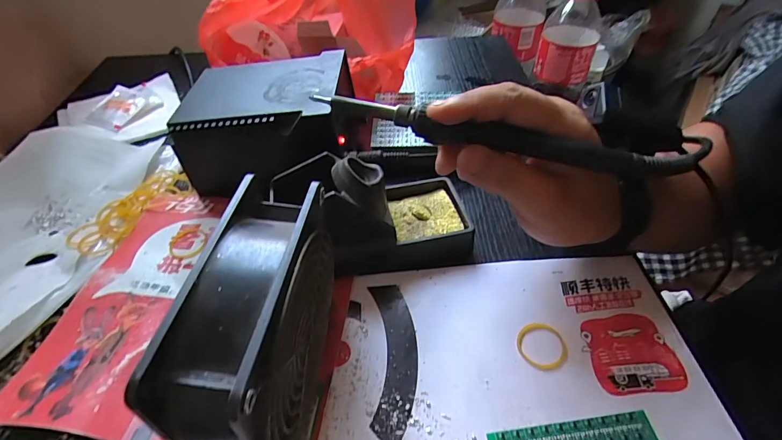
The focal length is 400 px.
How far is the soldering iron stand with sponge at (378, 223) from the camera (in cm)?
31.0
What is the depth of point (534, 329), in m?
0.263
